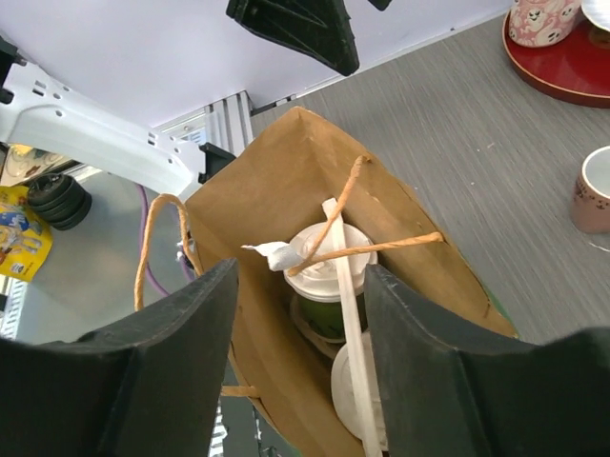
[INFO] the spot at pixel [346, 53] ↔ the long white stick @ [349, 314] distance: 0.185 metres
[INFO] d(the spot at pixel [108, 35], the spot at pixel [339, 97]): 0.392 metres
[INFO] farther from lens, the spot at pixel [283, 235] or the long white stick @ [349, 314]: the spot at pixel [283, 235]
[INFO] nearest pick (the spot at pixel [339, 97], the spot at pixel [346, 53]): the spot at pixel [346, 53]
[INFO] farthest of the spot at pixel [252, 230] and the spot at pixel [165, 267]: the spot at pixel [165, 267]
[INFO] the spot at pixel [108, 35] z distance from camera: 0.599 metres
